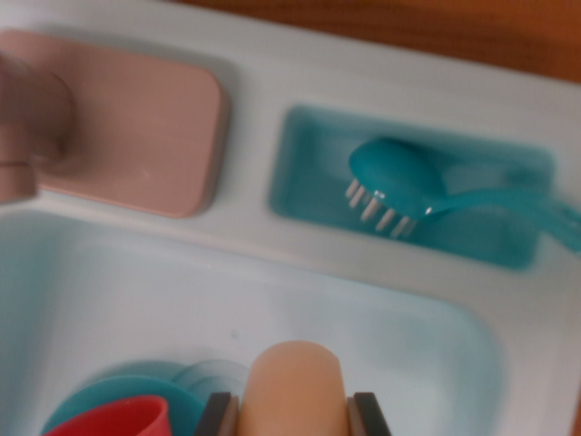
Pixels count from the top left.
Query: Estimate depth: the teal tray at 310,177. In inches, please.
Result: Roughly 9.1 in
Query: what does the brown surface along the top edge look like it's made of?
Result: It looks like wood.
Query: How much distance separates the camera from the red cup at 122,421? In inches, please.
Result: Roughly 9.4 in
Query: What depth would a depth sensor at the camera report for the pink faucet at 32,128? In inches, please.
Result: Roughly 6.4 in
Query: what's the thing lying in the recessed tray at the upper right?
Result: It's a teal utensil with a rounded head, several pale prongs and a long handle, like a toy brush or pasta server.
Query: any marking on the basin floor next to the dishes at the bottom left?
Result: Yes, there are faint curved, ring-like lines on the basin floor there.
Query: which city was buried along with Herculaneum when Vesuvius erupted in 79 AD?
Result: Pompeii was buried in that eruption.
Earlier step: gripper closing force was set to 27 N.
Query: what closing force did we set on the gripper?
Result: 27 N
